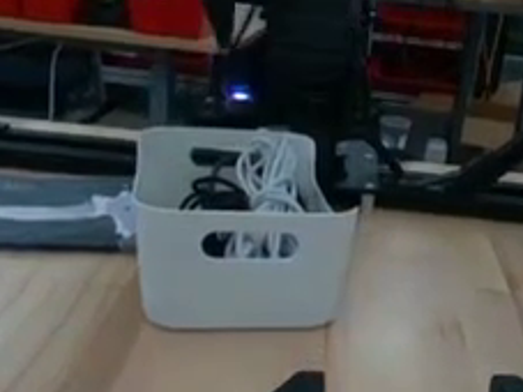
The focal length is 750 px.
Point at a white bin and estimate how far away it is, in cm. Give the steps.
Position in the image: (203, 291)
Endpoints: (139, 228), (353, 228)
Size in the image = 353 - 139 = 214 px
Real size ≈ 12.5 cm
Distance from the camera = focal length × real size / size in the image = 750 × 12.5 / 214 = 43.8 cm
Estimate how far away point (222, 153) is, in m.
0.559
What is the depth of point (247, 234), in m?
0.442
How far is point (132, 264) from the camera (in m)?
0.545
